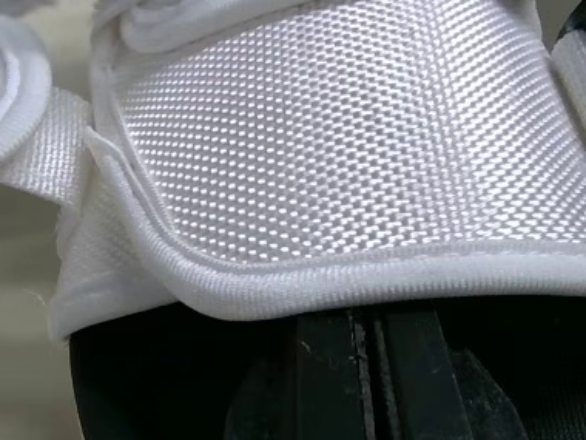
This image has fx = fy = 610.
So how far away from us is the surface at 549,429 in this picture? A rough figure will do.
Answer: Roughly 91 millimeters
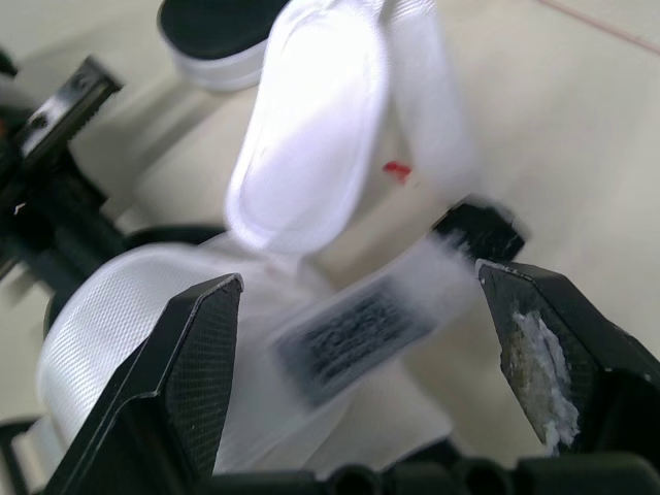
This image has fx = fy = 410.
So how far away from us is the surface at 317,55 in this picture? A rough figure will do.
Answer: Roughly 121 millimeters
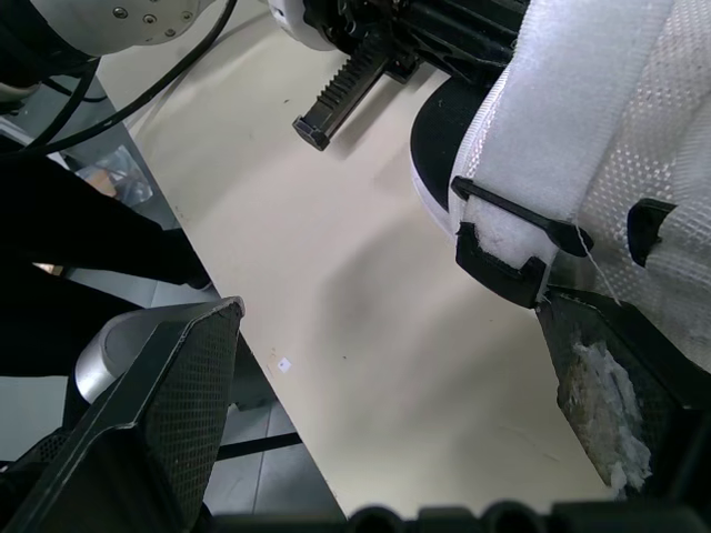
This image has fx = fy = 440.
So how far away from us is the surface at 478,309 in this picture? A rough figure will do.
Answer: Roughly 143 millimeters
